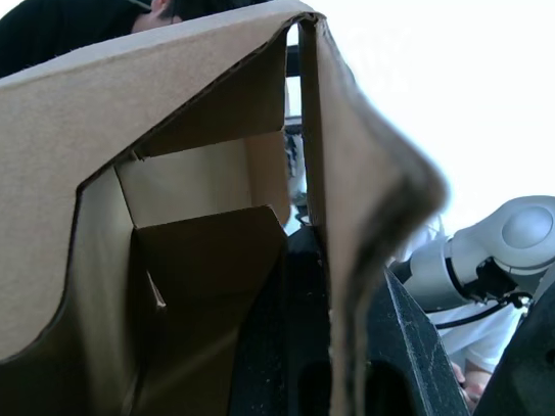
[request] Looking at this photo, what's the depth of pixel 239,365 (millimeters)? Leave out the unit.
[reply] 62
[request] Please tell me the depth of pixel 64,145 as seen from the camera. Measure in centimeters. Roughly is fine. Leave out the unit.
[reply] 5
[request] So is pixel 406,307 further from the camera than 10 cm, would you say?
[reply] no
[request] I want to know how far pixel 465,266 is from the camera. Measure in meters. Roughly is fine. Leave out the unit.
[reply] 0.31
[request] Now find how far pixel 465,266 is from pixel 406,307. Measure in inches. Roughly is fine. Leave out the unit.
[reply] 11
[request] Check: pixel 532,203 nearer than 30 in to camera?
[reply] yes
